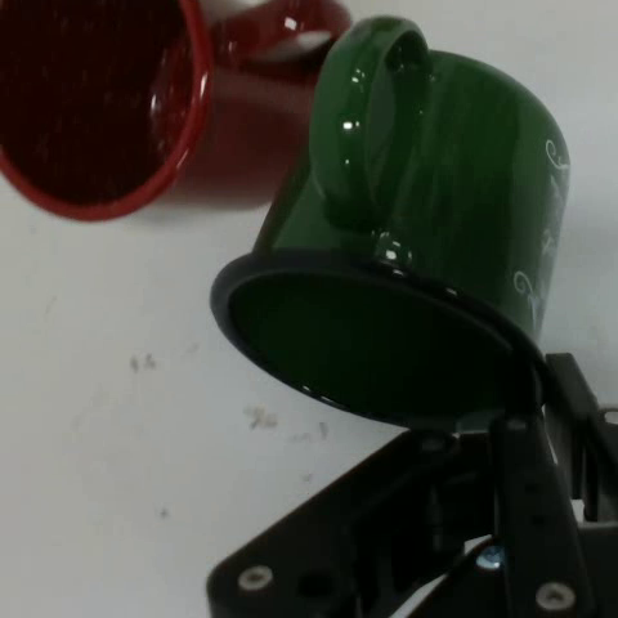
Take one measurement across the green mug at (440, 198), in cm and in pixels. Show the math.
True span ≈ 10.5 cm
Endpoints: (338, 406), (503, 73)
Apparent span = sqrt((503 - 338)^2 + (406 - 73)^2) = 372 px
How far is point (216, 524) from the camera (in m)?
0.355
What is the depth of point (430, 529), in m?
0.141
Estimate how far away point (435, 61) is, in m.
0.192
